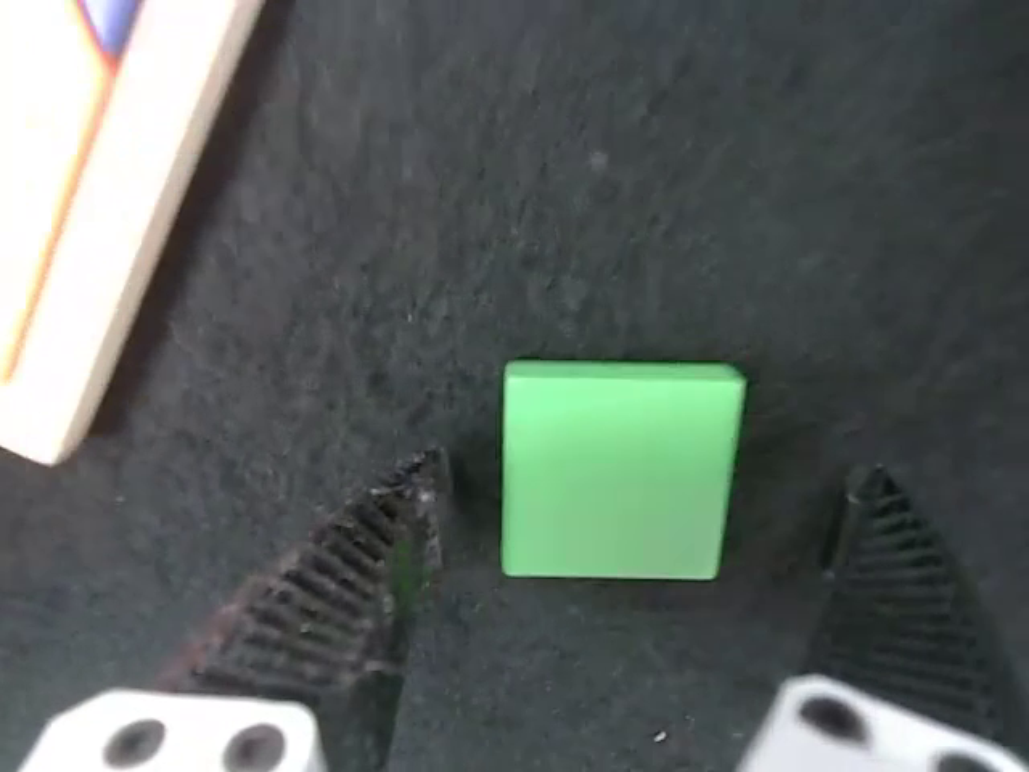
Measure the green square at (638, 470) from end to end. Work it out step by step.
True size: about 3.4 cm
Endpoints: (504, 468), (731, 472)
Size in the image = sqrt((731 - 504)^2 + (472 - 468)^2) = 227 px
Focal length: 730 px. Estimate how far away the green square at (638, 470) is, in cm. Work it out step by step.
Distance from the camera = focal length * true size / size in the image = 730 * 3.4 / 227 = 10.9 cm
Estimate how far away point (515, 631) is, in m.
0.13
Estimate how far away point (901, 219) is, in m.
0.11
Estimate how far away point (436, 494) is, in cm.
11.5
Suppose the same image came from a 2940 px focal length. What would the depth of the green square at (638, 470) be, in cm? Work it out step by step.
Distance from the camera = focal length * true size / size in the image = 2940 * 3.4 / 227 = 44.0 cm
